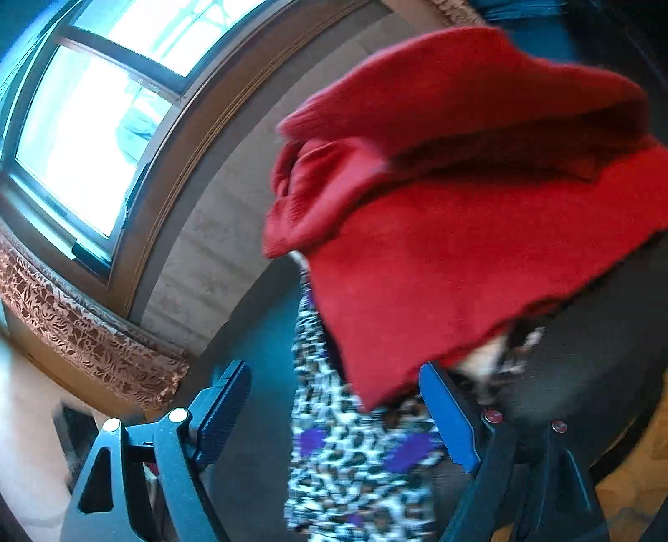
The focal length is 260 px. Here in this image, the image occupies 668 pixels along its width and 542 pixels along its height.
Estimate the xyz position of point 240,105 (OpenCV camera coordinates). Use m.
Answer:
(-0.281, -0.571, 0.616)

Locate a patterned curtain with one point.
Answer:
[84,334]

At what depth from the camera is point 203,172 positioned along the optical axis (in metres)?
0.692

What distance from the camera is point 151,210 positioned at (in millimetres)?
699

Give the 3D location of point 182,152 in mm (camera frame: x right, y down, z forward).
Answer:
(-480, -439, 645)

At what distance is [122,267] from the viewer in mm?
743

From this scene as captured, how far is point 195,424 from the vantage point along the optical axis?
6.6 cm

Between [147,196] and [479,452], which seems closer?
[479,452]

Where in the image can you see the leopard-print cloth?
(355,450)

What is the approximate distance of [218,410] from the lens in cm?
7.7

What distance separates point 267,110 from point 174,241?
1.754ft

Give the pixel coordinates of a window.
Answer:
(92, 125)

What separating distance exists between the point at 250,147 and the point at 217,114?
0.562 feet

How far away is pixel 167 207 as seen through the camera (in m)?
0.708

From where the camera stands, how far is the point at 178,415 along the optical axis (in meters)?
0.066

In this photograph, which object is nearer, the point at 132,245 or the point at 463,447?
the point at 463,447

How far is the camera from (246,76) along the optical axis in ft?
1.868

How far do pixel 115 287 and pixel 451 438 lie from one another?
1144 millimetres

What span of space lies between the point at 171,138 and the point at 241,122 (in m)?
0.246

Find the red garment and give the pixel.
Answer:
[459, 217]

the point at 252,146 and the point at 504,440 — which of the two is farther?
the point at 252,146
